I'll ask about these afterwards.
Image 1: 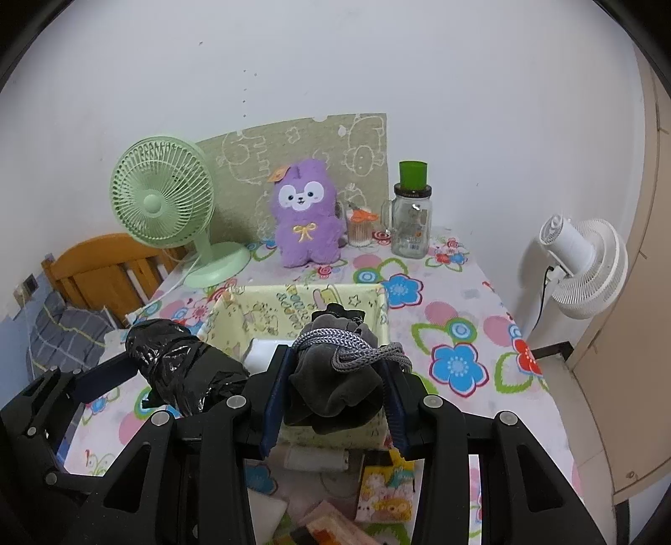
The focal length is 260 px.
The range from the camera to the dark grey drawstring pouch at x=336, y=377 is 9.8 cm.
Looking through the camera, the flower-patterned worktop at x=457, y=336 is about 32.9 cm away.
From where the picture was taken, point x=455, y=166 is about 50.5 cm away.
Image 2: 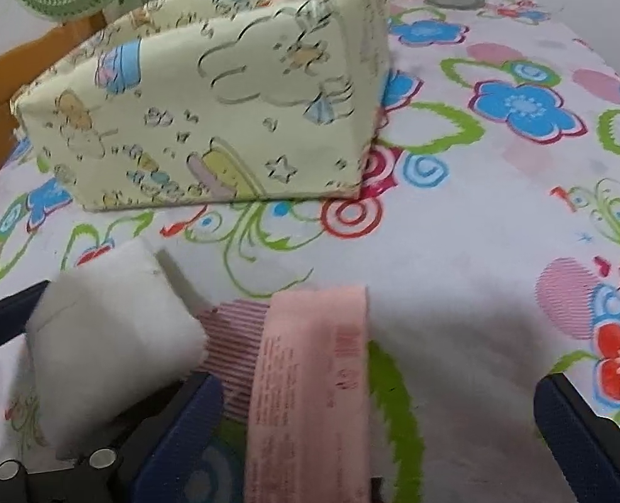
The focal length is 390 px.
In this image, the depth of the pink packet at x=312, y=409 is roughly 11.7 cm.
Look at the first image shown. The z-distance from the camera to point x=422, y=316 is 37.0 cm.
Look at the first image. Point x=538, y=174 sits 48.0 cm from the camera.
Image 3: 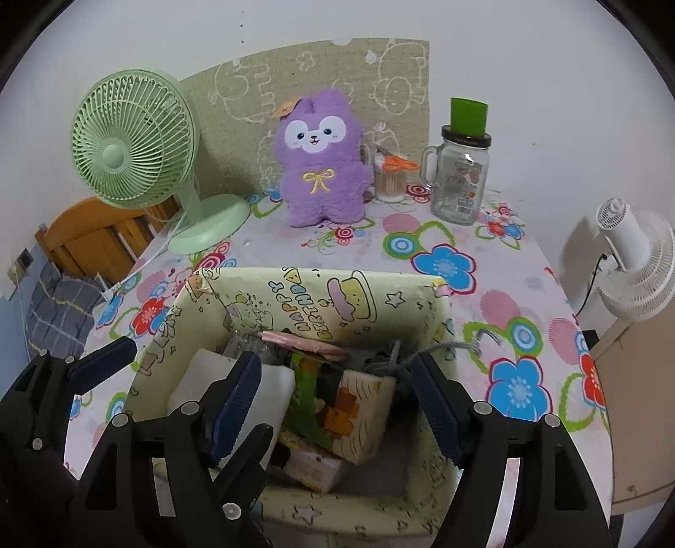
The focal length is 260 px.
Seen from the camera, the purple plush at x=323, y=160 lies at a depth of 32.7 cm.
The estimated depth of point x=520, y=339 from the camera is 22.0 cm.
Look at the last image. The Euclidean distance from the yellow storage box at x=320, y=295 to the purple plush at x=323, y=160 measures 23.0 cm.
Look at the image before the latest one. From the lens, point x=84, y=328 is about 12.5 cm away.
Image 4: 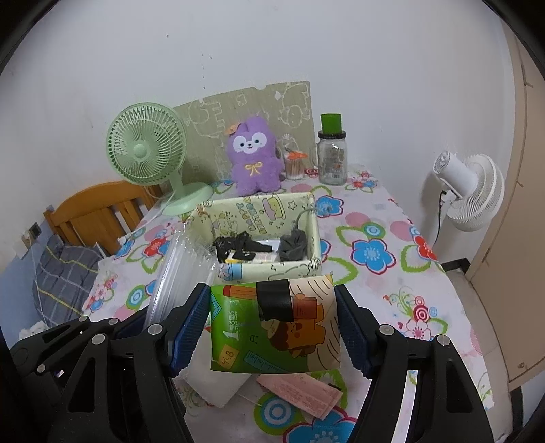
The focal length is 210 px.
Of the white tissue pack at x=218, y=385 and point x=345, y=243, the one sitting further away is point x=345, y=243.
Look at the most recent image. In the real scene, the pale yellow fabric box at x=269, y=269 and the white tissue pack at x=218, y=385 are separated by 14.8 cm, point to point.
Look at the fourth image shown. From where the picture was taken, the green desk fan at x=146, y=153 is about 38.8 cm away.
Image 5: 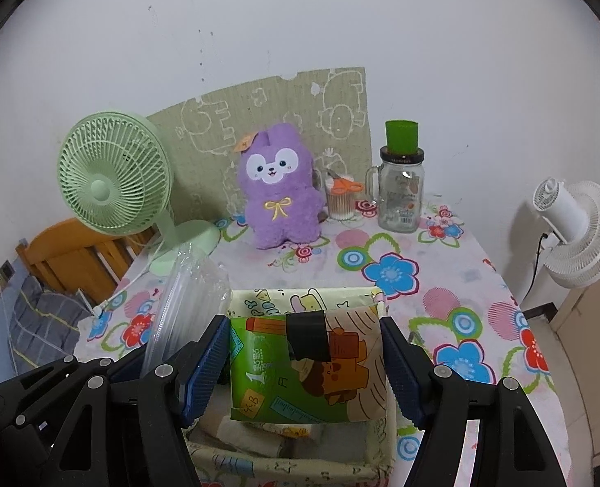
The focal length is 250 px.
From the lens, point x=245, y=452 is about 16.3 cm away.
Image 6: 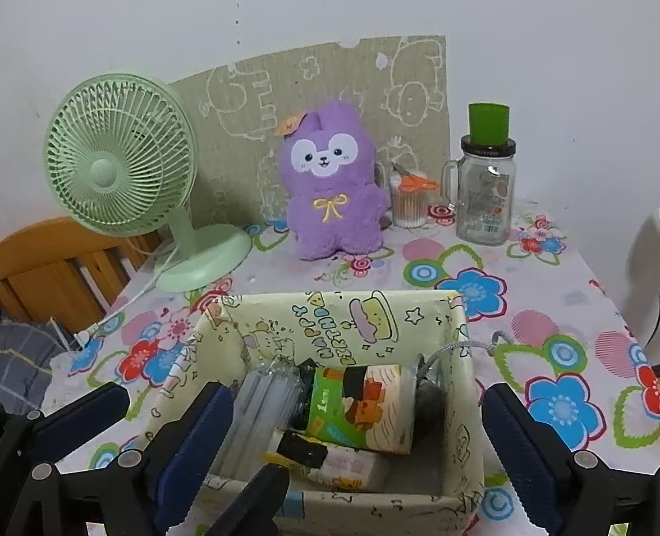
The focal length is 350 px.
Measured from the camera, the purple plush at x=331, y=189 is 43.6 cm away.
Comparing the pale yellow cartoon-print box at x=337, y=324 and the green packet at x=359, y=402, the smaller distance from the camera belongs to the green packet.
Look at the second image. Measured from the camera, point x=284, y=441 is 11.2 cm away.
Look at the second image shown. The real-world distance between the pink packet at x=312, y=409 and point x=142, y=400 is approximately 6.1 cm.
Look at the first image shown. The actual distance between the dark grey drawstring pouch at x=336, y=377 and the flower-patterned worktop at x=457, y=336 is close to 29.0 cm.
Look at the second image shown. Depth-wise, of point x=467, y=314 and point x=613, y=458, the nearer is point x=613, y=458.
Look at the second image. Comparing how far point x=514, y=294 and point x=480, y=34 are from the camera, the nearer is point x=514, y=294.
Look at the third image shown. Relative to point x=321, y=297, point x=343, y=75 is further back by 12.8 cm.
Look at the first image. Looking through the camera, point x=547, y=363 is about 94.7 cm away.
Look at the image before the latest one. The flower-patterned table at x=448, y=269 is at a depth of 32.5 cm.
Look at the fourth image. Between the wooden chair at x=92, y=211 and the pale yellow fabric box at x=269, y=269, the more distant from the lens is the wooden chair.
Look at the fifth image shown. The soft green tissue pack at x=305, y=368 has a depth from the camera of 9.5 cm.
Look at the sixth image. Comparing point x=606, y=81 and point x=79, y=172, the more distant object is point x=606, y=81.
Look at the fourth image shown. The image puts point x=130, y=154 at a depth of 38.0 cm.
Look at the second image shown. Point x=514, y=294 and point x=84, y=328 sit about 16.5 cm from each other.
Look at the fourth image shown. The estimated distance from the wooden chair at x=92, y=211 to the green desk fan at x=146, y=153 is 63.0 cm.
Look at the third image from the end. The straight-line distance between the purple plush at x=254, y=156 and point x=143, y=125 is 28.8 cm.
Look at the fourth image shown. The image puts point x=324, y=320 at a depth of 9.5 cm.
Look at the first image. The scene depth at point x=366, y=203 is 57.5 cm.
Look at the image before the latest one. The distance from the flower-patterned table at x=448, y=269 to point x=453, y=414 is 32.8 cm.
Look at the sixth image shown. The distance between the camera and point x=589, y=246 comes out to 55.6 cm.
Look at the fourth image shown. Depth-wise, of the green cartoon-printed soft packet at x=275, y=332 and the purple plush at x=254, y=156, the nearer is the green cartoon-printed soft packet.
